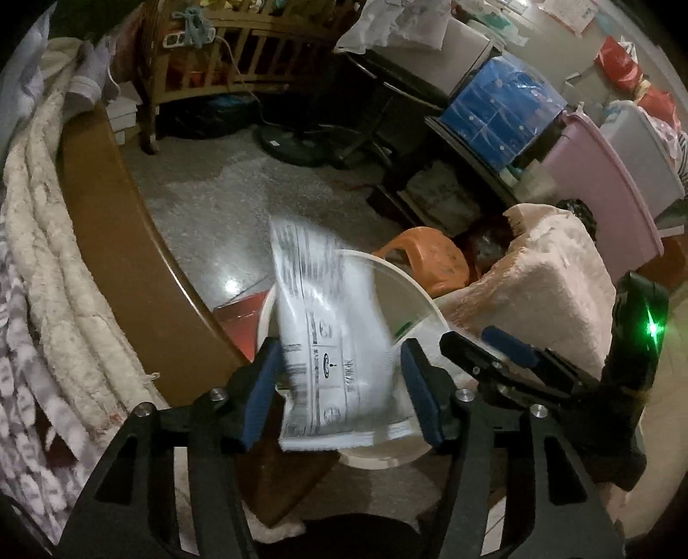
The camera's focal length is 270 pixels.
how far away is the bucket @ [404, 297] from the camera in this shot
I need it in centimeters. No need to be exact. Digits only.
38
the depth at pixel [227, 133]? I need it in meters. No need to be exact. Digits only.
0.89
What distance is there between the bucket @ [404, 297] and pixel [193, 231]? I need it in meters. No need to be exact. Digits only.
0.60
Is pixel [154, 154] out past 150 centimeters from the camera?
nope
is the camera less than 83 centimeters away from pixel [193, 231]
yep
